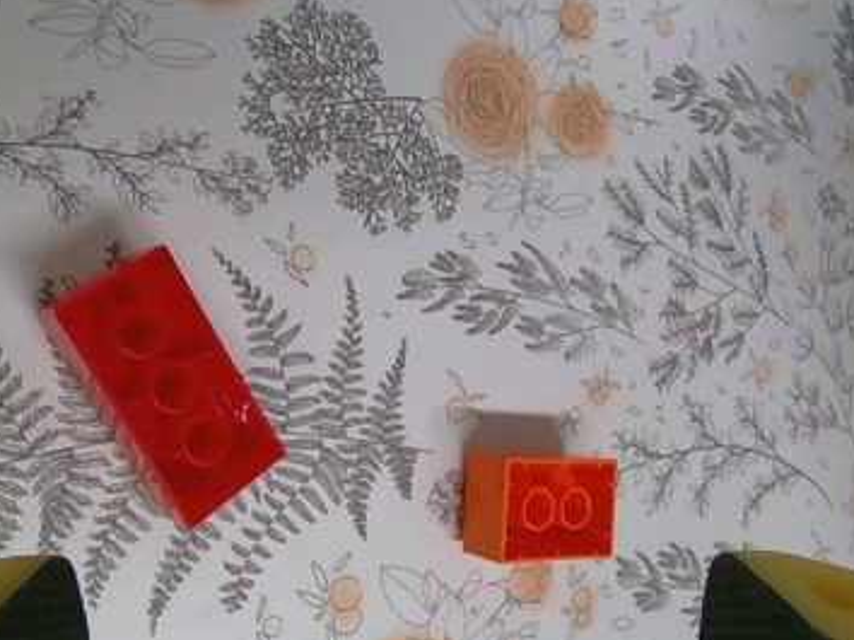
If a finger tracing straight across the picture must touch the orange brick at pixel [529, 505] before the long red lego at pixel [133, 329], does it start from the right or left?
right
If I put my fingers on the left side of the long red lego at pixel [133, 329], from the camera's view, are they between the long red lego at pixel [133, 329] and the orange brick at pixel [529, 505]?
no
